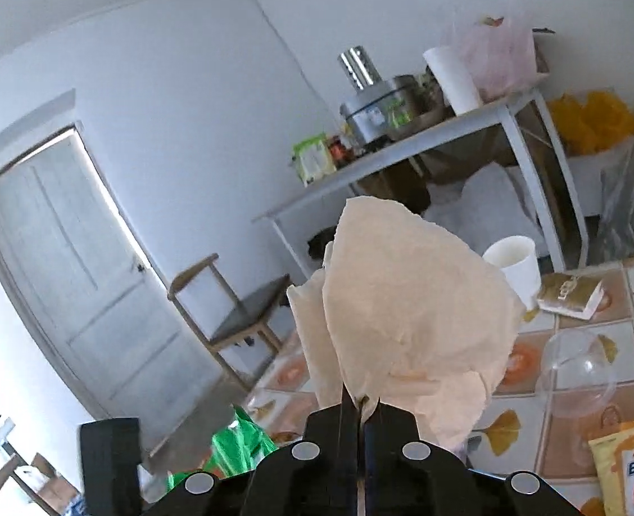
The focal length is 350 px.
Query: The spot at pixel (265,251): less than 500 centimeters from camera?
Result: yes
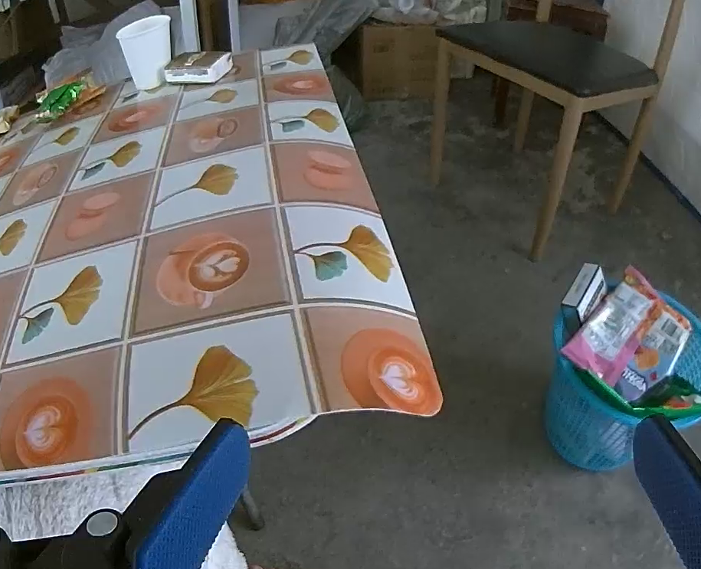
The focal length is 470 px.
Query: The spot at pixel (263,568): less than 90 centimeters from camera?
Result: yes
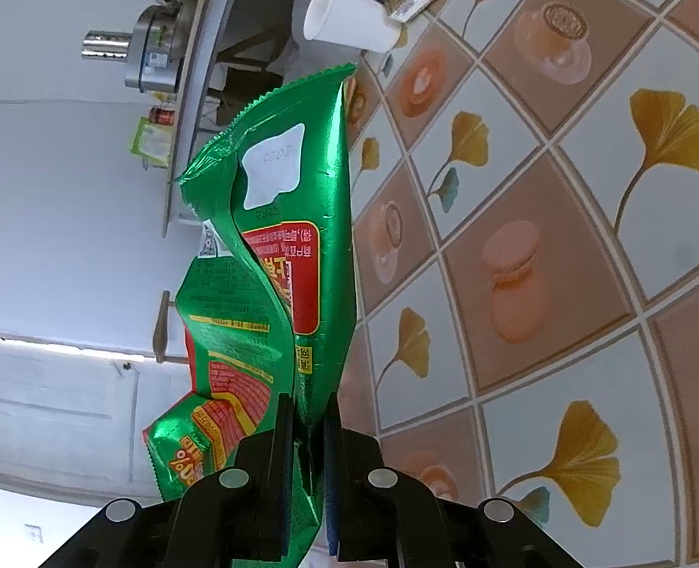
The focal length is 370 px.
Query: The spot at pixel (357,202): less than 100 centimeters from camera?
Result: yes
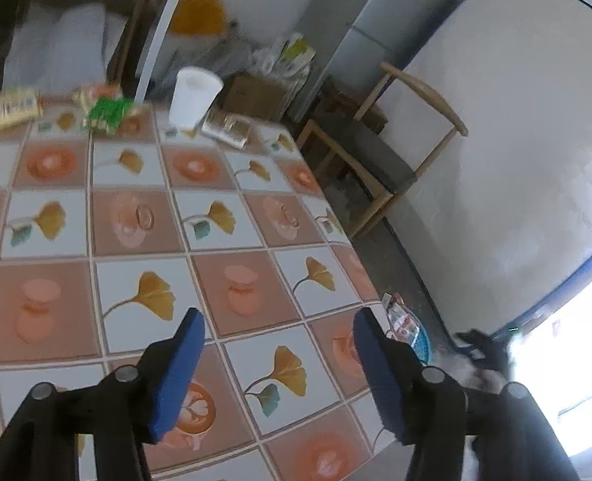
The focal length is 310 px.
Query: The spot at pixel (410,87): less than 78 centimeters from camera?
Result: no
